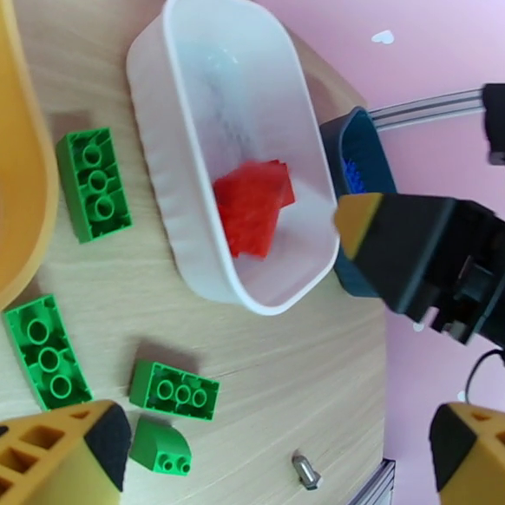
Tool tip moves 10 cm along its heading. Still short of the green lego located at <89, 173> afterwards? Yes
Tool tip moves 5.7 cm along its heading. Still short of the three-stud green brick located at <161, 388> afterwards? Yes
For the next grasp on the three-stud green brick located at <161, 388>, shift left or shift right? Left
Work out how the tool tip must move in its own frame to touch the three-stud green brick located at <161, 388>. 3.1 in left, 3.9 in down and 3.8 in forward
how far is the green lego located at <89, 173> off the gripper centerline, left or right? 4.3 in left
